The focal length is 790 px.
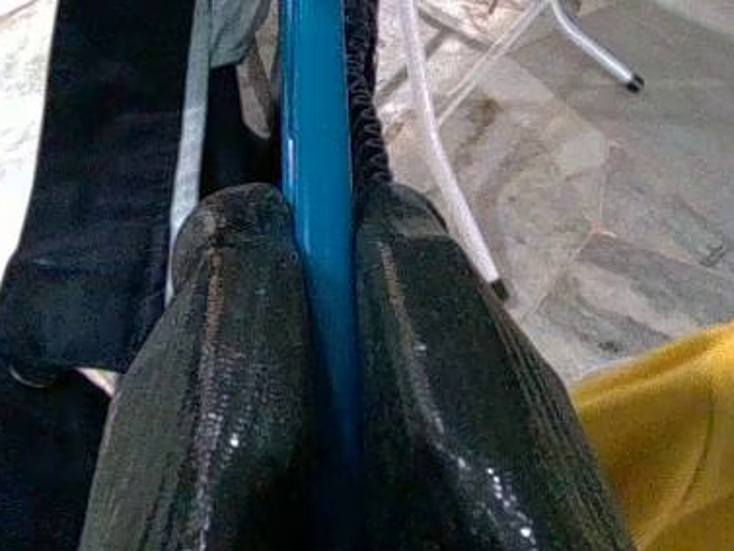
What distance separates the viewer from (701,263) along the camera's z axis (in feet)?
3.786

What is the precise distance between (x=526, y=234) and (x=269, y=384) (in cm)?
109.3

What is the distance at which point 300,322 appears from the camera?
0.069 m

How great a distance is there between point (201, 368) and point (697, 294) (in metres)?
1.154

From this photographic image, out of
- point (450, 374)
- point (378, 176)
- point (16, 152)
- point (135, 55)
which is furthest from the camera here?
point (16, 152)

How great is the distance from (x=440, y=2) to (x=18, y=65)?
0.731 m

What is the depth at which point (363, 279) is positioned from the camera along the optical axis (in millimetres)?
77

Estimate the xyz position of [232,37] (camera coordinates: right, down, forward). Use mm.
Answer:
(-25, -44, 143)

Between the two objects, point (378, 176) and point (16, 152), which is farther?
point (16, 152)

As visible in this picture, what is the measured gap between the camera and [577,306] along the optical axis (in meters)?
1.073

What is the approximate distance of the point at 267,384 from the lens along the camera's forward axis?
0.062 m

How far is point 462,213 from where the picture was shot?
104.1 centimetres

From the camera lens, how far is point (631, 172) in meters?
1.233

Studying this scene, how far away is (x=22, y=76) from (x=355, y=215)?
1186 mm

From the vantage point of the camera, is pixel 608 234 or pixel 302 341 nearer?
pixel 302 341

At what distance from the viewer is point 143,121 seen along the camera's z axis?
0.141m

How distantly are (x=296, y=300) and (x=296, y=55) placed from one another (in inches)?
1.50

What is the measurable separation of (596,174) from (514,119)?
0.151m

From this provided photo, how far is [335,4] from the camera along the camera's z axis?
0.099 m

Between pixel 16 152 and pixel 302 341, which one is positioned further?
pixel 16 152

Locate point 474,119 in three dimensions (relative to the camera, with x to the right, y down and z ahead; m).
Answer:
(0.166, -0.245, 1.239)

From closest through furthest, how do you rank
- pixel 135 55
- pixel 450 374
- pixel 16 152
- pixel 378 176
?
pixel 450 374 < pixel 378 176 < pixel 135 55 < pixel 16 152

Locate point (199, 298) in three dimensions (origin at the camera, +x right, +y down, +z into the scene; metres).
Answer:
(-0.015, 0.002, 0.069)
